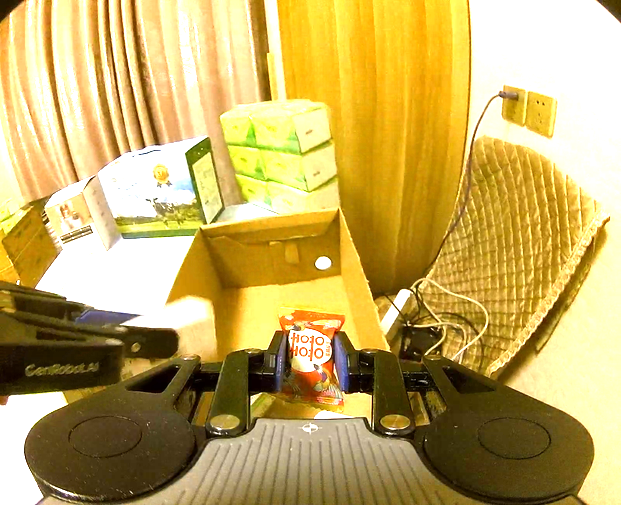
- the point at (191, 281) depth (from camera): 36.8 cm.
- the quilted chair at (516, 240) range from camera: 51.3 cm.
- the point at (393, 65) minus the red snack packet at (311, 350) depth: 43.0 cm.
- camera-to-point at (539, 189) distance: 43.1 cm.
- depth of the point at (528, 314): 47.2 cm.
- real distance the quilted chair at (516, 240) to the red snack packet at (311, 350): 59.5 cm.
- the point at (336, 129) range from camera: 65.4 cm.
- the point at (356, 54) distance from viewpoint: 54.3 cm.
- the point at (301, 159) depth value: 52.7 cm.
